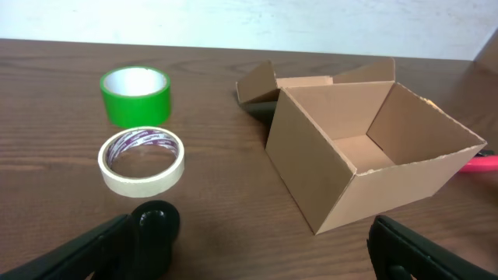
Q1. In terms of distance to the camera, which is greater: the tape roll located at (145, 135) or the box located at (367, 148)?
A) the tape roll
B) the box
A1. B

